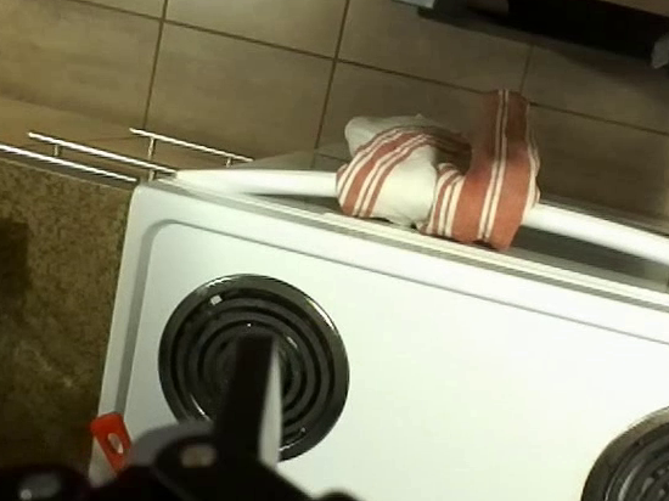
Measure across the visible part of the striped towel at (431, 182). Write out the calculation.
Physical span ≈ 20.2 cm
Edges: (340, 200), (539, 162)
Span in the image = √((539 − 340)² + (200 − 162)²) = 203 px
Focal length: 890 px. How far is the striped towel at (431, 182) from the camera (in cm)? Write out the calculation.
Depth = focal length × physical span ÷ span in the image = 890 × 20.2 ÷ 203 = 88.6 cm
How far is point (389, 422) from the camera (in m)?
0.840
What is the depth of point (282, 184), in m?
0.874
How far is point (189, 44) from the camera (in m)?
1.700
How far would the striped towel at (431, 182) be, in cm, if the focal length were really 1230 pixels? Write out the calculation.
Depth = focal length × physical span ÷ span in the image = 1230 × 20.2 ÷ 203 = 122.4 cm
